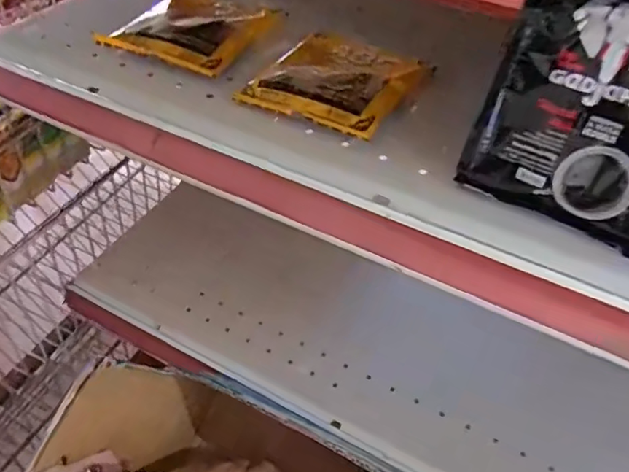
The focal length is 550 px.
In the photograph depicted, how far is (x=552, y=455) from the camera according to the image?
50.9 centimetres

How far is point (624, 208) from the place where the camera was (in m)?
0.283

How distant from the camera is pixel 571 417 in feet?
1.694

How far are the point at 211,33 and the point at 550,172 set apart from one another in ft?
0.805

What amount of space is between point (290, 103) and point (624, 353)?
39.2 cm

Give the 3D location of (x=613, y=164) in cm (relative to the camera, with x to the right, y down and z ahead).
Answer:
(14.4, -3.4, 28.0)

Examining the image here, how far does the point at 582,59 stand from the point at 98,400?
38.1 centimetres

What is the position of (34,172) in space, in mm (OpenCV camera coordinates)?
(-276, -62, 529)

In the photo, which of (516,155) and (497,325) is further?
(497,325)

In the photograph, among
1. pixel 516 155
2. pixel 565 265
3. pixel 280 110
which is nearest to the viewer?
pixel 516 155

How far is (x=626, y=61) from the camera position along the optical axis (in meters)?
0.267

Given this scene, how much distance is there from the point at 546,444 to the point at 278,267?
311 mm

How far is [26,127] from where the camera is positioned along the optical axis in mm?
495

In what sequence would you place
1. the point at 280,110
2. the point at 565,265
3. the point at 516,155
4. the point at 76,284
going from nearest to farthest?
the point at 516,155 → the point at 280,110 → the point at 565,265 → the point at 76,284

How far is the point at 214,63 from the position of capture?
1.216 ft

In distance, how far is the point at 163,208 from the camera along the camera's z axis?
0.663 metres

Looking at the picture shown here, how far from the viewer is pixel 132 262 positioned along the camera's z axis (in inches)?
24.03

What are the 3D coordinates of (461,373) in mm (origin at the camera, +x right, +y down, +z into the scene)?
(140, 132, 544)

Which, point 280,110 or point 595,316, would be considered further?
point 595,316

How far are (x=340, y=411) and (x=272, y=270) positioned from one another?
0.570ft

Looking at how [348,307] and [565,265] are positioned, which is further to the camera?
[348,307]

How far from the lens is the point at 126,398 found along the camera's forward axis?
0.428 m

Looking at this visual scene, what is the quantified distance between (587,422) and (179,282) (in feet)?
1.373
